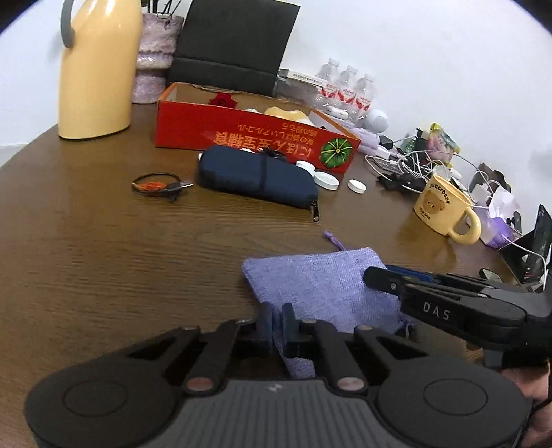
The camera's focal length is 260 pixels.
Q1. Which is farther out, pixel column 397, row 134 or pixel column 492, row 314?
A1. Pixel column 397, row 134

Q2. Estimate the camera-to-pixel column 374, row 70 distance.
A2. About 60.6 centimetres

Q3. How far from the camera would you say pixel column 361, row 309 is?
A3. About 18.0 centimetres

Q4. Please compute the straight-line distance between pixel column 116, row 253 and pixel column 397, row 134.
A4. About 91.1 centimetres

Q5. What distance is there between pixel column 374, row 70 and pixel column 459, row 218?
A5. About 55.4 centimetres

